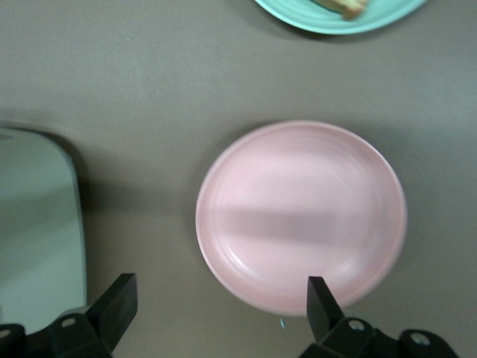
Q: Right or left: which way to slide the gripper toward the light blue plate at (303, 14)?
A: Right, I think.
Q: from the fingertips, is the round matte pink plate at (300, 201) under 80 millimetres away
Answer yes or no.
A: No
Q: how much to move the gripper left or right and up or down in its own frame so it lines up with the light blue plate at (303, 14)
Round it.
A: Move the gripper 2 inches to the right and 8 inches up.
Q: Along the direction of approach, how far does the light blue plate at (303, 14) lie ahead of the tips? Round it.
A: 4 inches from the fingertips.
